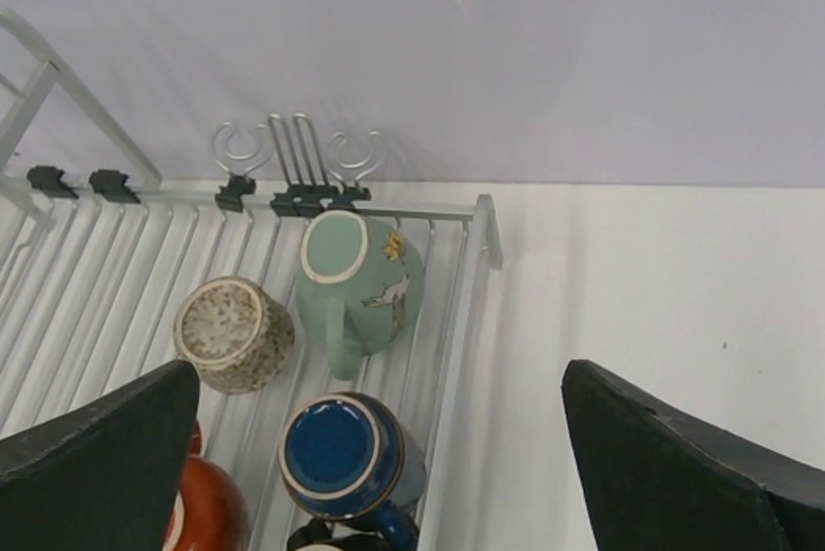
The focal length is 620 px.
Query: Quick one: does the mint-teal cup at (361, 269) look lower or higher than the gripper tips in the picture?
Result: higher
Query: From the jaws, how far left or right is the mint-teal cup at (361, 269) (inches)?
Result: 0.6 inches to the left
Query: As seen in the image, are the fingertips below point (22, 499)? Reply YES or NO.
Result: NO
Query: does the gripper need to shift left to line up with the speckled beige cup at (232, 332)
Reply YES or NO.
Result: YES
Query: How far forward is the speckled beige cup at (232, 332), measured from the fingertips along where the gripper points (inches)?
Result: 5.8 inches
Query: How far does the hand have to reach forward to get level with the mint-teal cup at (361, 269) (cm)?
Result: 15.9 centimeters
